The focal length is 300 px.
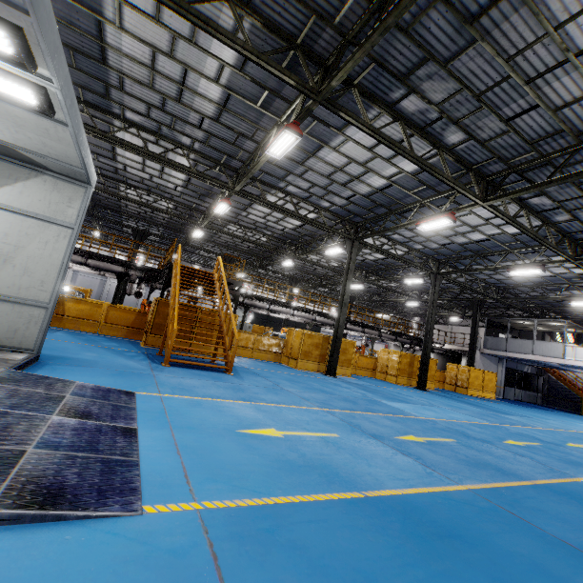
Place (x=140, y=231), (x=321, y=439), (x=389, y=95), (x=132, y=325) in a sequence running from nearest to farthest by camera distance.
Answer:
1. (x=321, y=439)
2. (x=389, y=95)
3. (x=132, y=325)
4. (x=140, y=231)

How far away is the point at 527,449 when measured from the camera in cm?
824

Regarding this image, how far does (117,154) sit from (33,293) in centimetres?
1224

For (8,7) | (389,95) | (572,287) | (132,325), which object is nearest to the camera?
(8,7)

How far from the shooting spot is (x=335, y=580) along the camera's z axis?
88.0 inches

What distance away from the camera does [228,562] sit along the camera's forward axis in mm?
2204

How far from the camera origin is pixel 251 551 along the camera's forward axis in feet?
7.76

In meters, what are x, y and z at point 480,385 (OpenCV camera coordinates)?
(15.76, 7.83, 25.33)

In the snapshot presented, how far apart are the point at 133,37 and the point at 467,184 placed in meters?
12.6

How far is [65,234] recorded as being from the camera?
703cm

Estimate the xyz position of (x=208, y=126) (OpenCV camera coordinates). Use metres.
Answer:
(-3.33, -6.60, 12.19)

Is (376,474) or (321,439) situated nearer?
(376,474)

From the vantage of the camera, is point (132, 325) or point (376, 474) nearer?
point (376, 474)

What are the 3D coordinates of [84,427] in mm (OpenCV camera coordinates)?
(-2575, 1689, 3810)

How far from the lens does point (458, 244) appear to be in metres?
18.4

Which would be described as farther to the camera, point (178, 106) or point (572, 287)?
point (572, 287)

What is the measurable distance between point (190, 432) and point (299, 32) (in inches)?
369

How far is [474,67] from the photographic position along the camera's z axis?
301 inches

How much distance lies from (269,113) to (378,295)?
3166 cm

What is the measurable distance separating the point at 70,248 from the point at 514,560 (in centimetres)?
904

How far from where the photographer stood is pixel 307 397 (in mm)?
9201

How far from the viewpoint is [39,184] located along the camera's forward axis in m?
6.84

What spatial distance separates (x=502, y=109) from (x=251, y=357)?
15692mm
